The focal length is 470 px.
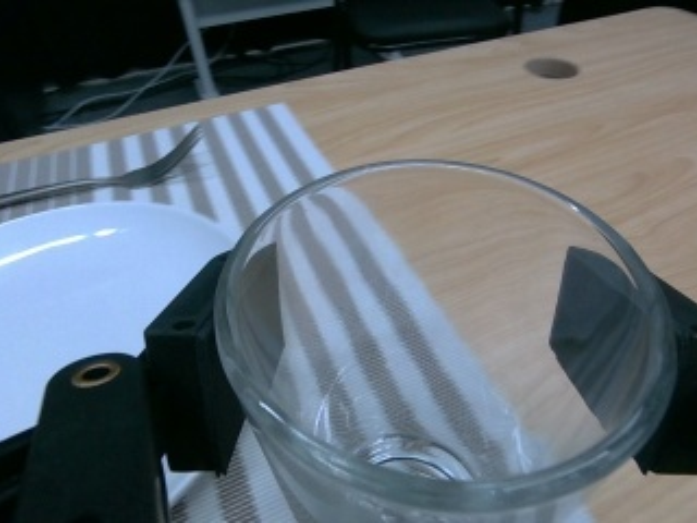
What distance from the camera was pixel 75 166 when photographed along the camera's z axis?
351mm

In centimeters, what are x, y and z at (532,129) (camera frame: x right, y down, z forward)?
(14.0, -10.0, 35.1)

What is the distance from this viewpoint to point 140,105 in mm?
1785

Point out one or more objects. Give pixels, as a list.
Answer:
- clear drinking glass (480,260)

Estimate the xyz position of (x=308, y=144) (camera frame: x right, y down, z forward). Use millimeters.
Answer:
(-29, -86, 351)

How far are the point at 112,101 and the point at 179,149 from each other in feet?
5.845

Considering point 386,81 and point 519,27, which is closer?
point 386,81

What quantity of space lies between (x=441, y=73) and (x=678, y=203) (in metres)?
0.236

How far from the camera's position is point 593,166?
1.021 ft

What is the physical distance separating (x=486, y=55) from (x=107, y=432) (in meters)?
0.484

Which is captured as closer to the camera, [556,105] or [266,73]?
[556,105]

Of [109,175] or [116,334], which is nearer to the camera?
[116,334]

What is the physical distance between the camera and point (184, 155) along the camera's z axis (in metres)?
0.337

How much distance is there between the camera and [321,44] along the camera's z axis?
1992mm

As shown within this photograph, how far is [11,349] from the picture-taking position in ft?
0.752

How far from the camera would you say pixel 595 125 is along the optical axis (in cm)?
35.0

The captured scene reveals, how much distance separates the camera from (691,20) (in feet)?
1.625

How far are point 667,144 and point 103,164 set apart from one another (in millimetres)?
408
